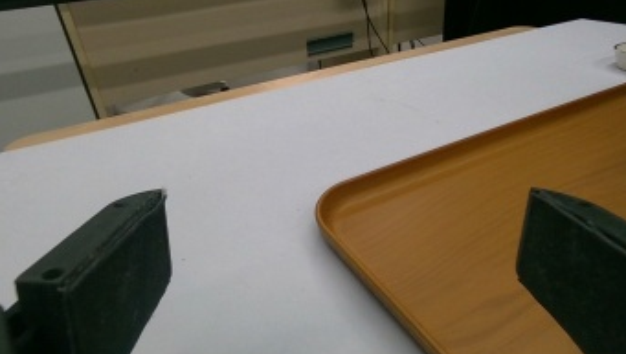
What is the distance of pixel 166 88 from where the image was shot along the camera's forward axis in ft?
4.475

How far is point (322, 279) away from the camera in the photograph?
0.640 feet

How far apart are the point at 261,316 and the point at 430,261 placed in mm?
86

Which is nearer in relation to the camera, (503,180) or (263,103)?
(503,180)

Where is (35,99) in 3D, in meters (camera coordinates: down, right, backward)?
(-0.230, -0.826, -1.155)

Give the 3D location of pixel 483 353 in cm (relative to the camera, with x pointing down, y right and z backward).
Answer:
(6.8, 6.6, -15.5)

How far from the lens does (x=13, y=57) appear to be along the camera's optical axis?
1092 mm

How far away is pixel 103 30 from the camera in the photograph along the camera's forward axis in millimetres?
1197

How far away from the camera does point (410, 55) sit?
23.37 inches

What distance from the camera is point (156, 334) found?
0.564 ft

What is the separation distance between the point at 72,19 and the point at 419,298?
1337mm

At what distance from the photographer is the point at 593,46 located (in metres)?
0.500

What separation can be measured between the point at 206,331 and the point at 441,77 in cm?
37.0

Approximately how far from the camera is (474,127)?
328 mm

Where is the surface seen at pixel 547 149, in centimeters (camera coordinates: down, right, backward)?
(-1.9, 16.5, -28.5)

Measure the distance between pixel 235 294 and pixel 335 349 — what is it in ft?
0.184

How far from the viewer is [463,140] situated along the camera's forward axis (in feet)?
0.925

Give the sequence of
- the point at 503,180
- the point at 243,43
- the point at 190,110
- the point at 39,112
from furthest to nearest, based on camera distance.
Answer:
the point at 243,43 > the point at 39,112 > the point at 190,110 > the point at 503,180

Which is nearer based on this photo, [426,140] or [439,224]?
[439,224]

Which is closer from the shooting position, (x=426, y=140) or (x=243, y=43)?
(x=426, y=140)

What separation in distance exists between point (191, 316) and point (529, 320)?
0.146m

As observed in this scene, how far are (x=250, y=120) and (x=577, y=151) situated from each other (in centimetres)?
26.1

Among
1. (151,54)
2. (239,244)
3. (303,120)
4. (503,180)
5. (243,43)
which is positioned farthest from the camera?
(243,43)
